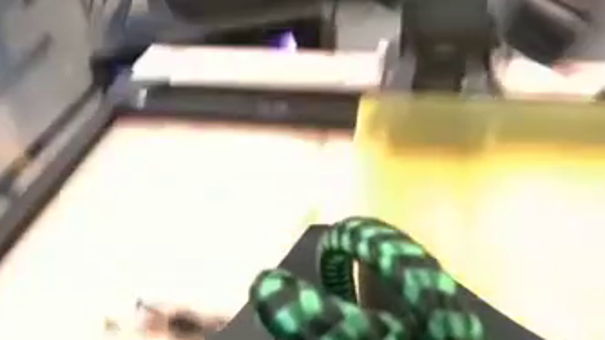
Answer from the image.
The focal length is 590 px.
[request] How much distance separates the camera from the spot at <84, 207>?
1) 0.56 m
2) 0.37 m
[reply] 1) 0.56 m
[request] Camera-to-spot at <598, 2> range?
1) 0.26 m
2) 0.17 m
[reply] 2) 0.17 m
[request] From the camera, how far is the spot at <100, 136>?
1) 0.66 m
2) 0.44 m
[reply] 1) 0.66 m
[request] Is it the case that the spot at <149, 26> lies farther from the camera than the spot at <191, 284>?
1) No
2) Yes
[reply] 2) Yes
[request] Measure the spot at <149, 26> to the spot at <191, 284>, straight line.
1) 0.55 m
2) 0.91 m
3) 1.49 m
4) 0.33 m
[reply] 2) 0.91 m
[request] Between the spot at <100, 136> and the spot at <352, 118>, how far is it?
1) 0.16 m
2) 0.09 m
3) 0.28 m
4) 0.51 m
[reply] 3) 0.28 m
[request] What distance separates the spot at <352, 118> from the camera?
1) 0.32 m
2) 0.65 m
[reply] 2) 0.65 m
